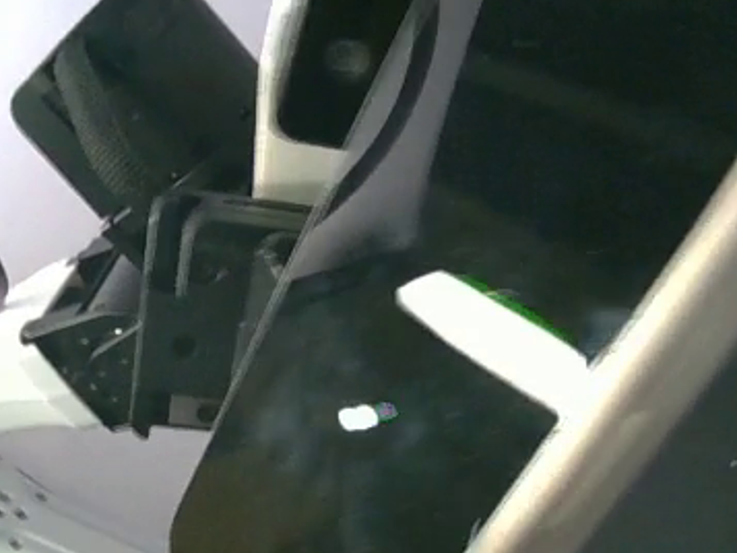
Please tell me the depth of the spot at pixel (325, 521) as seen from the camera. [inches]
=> 4.7 in
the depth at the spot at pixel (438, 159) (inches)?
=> 4.5 in
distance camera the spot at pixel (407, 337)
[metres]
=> 0.113 m
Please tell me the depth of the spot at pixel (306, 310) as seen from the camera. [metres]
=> 0.137 m
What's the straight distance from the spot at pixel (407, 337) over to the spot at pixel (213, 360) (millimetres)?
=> 91 mm
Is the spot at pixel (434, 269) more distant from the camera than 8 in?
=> nope
